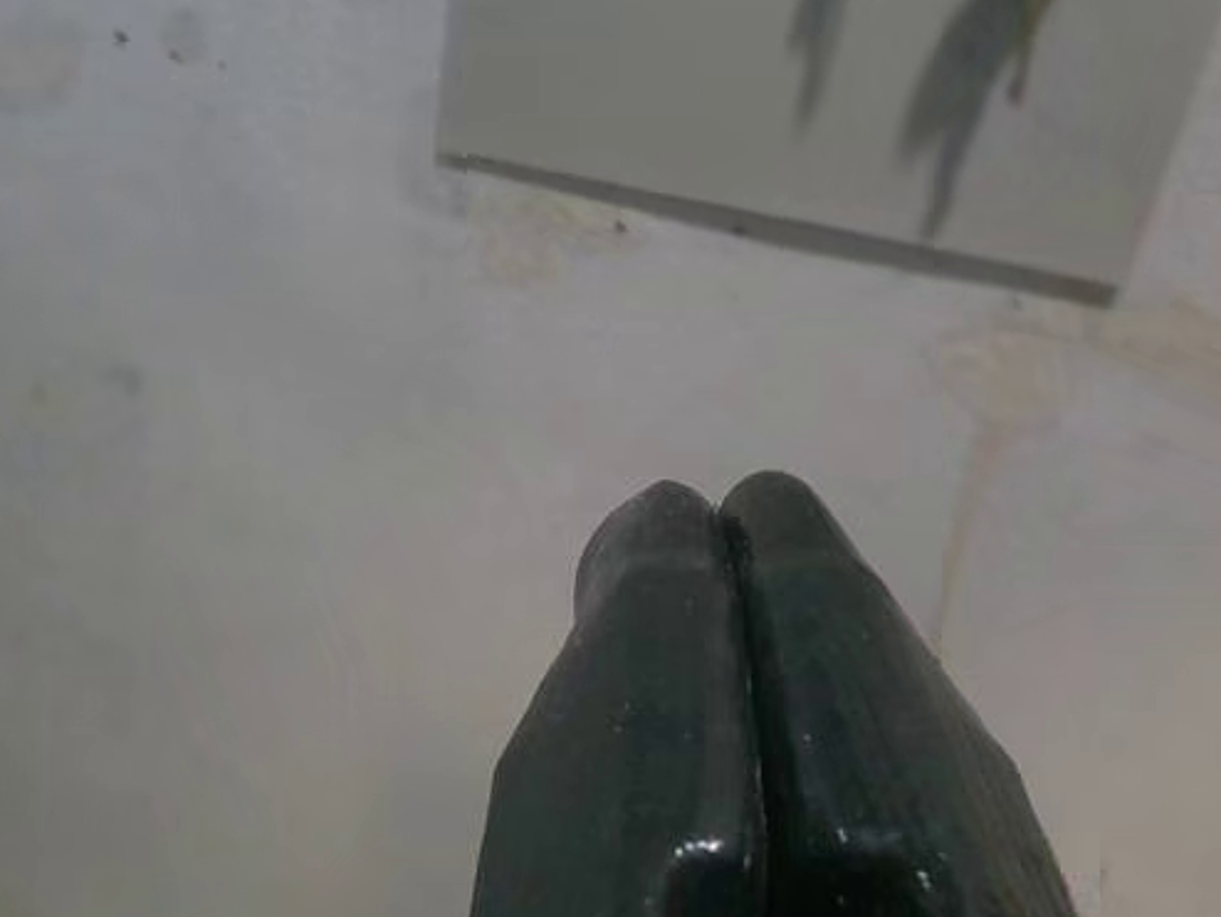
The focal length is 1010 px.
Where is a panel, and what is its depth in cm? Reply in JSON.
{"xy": [678, 60], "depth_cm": 41.1}
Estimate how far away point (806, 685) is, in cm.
6.5
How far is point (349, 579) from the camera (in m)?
0.589
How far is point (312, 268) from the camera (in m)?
0.519
